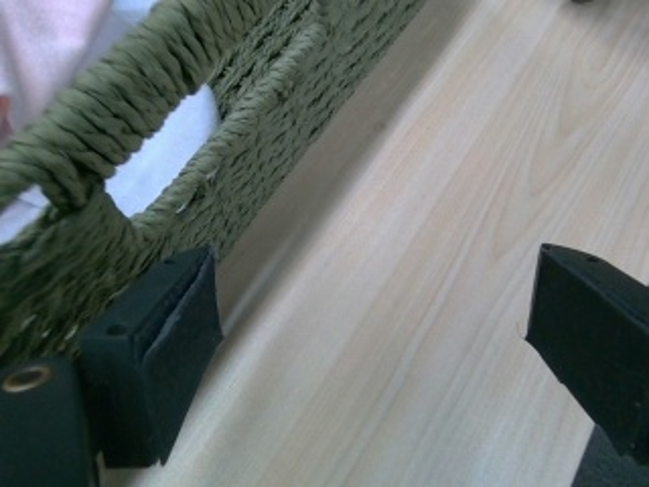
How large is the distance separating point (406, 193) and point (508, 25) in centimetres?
12.6

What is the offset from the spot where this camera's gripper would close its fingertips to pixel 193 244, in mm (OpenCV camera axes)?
(-51, -7, 21)

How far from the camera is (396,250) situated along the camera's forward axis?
194 millimetres

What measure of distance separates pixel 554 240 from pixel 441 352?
0.265 ft

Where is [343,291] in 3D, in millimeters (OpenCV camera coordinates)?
(8, 20, 185)

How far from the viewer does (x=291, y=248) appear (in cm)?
18.7

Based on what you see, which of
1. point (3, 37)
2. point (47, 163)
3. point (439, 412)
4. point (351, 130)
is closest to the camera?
point (47, 163)

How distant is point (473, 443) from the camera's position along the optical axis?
0.175 meters

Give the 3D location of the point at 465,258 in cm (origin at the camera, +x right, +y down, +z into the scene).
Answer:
(6.4, 0.7, 19.8)

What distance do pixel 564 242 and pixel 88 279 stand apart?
0.200 meters

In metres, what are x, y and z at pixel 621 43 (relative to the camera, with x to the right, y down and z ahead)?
(0.174, -0.117, 0.252)

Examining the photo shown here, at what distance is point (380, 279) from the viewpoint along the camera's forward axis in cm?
18.9

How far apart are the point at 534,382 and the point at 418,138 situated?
12.2cm

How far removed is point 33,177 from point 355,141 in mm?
158

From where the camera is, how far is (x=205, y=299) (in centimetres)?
9.0

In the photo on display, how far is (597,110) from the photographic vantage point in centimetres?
23.5

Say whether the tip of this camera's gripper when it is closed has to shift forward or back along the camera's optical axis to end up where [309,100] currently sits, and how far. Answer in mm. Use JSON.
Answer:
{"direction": "forward", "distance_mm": 48}

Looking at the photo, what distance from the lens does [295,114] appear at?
0.157 m

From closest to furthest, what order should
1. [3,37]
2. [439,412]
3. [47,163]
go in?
1. [47,163]
2. [3,37]
3. [439,412]

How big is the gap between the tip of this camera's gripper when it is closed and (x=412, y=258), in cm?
8.5

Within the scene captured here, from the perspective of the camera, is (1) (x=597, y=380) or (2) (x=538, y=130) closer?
(1) (x=597, y=380)

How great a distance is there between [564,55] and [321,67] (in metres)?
0.168

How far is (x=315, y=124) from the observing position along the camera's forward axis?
18.5cm

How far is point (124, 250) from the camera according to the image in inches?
3.63

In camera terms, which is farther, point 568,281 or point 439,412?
point 439,412

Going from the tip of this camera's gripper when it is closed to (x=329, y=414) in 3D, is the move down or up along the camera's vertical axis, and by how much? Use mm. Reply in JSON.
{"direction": "down", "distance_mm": 59}

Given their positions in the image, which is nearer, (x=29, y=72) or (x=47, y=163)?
(x=47, y=163)
